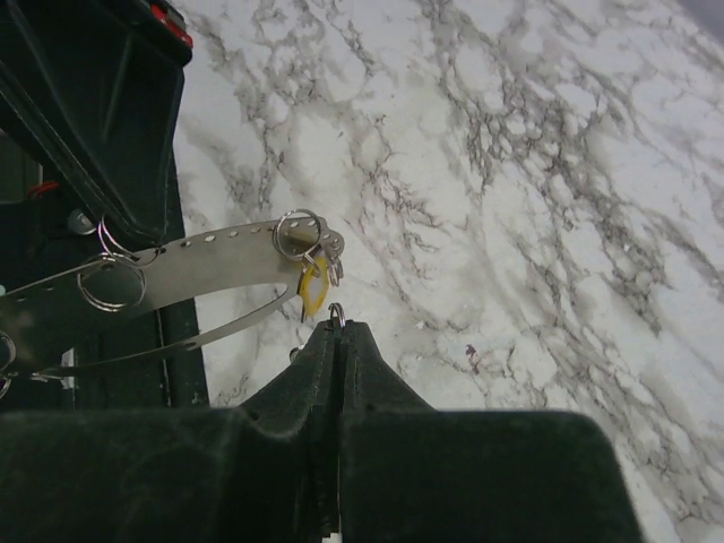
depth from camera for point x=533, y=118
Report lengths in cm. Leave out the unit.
49.5

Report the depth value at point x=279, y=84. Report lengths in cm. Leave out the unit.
48.8

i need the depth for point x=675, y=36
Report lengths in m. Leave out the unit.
0.588

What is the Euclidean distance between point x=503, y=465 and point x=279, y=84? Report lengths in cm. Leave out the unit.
52.0

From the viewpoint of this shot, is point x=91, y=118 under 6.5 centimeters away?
no

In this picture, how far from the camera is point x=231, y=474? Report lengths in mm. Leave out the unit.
35

